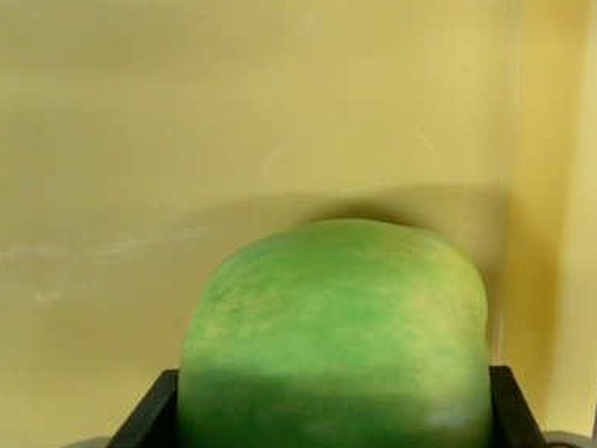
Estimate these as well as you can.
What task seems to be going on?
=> The gripper seems to be picking up or placing an item at a yellow surface.
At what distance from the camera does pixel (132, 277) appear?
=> roughly 7.8 inches
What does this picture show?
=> A rounded green object with yellowish patches, resembling a fruit, sits between dark gripper fingers in front of a plain yellow surface.
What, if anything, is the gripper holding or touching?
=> It appears to be holding a rounded green, fruit-like object.
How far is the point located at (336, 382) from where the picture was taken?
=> roughly 4.7 inches
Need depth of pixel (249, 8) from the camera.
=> roughly 6.0 inches
